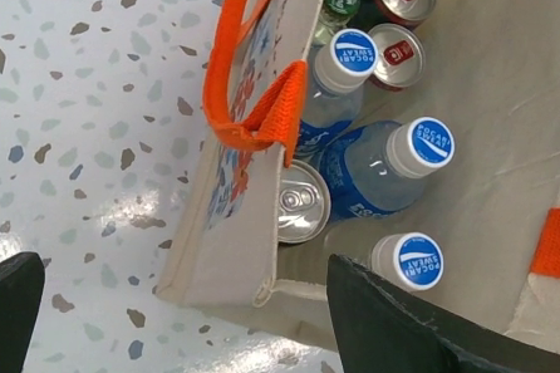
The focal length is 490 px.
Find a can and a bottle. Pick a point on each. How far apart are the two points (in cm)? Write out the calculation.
Can: at (304, 201), depth ≈ 31.1 cm
Bottle: at (376, 167), depth ≈ 29.6 cm
Difference in the image plane ≈ 4.6 cm
Depth difference = 31.1 - 29.6 = 1.5 cm
Straight-line distance = √(difference in the image plane² + depth difference²) = √(4.6² + 1.5²) = 4.8 cm
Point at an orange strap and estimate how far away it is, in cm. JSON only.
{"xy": [273, 122], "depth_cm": 20.1}
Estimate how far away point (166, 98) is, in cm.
46.4
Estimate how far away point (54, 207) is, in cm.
42.1
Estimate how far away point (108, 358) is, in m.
0.40
